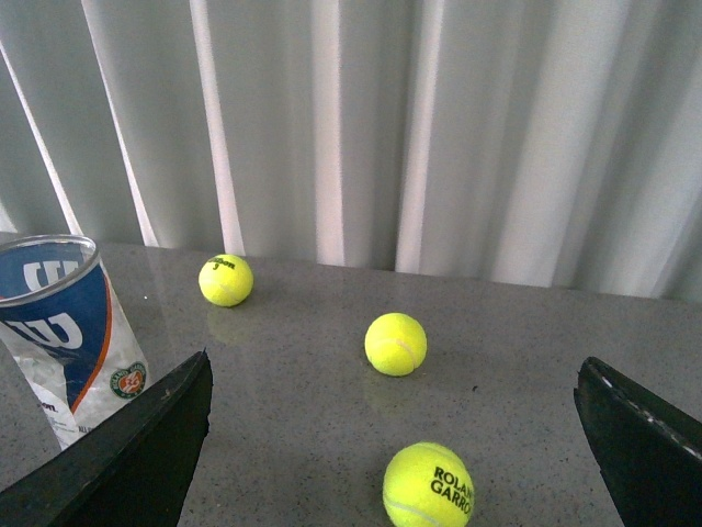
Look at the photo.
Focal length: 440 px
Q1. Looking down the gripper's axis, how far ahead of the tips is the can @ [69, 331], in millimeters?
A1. 137

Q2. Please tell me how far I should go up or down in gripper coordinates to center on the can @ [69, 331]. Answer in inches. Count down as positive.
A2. 3.9

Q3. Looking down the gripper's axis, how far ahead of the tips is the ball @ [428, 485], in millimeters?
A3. 109

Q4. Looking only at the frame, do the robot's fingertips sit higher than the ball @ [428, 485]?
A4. yes

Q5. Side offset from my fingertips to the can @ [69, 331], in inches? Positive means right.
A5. -7.2

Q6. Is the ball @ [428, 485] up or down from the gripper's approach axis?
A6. down

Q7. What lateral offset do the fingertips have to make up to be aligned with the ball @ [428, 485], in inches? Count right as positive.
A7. 1.8

